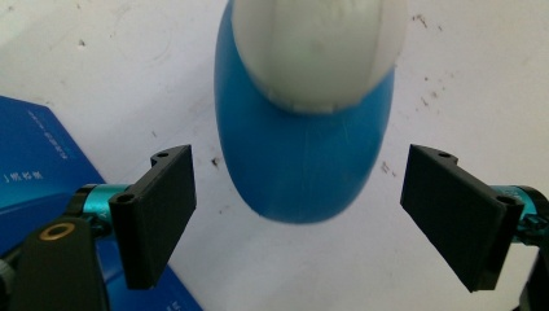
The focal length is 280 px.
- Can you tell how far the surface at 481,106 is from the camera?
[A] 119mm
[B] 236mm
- [B] 236mm
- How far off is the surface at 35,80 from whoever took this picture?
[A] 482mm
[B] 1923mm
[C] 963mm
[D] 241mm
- [D] 241mm
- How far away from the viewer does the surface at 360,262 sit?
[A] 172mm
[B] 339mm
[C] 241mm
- [C] 241mm
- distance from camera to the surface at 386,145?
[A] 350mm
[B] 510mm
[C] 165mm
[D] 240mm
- [D] 240mm
